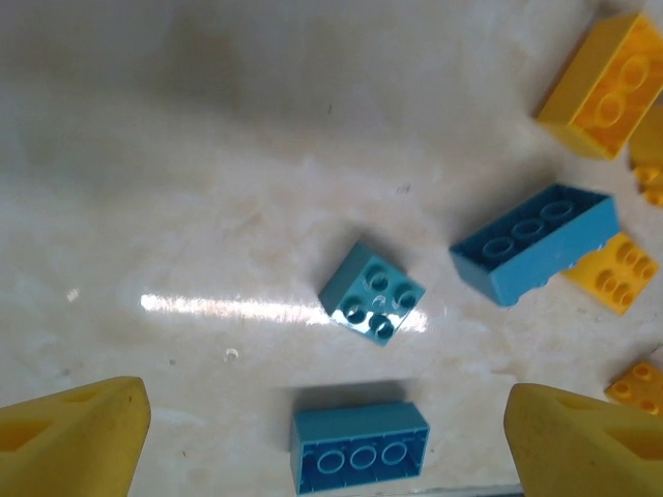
If you removed whichever of the larger blue lego at (537,240) or the small blue brick at (369,297) is further right in the image, which would remain?
the small blue brick

If the larger blue lego at (537,240) should be pushed toward the small blue brick at (369,297), do the fingers go on its right or left side in the camera image?
right

